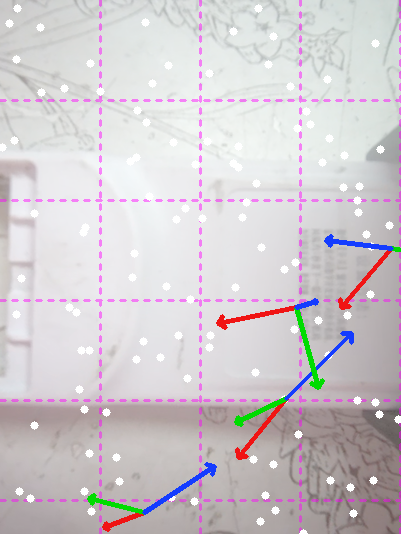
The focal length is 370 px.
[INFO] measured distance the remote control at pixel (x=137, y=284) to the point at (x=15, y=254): 2.5 cm
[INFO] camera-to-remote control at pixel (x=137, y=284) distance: 8.0 cm
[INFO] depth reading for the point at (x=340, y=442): 9.7 cm
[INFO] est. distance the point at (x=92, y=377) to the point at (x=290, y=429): 5.1 cm
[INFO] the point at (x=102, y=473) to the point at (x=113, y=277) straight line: 5.0 cm
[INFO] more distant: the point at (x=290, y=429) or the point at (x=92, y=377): The point at (x=290, y=429)
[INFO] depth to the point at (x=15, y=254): 7.8 cm
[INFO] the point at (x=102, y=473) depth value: 9.0 cm
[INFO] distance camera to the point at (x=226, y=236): 8.3 cm
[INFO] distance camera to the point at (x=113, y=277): 7.9 cm
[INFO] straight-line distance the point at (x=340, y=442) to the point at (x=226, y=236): 6.1 cm
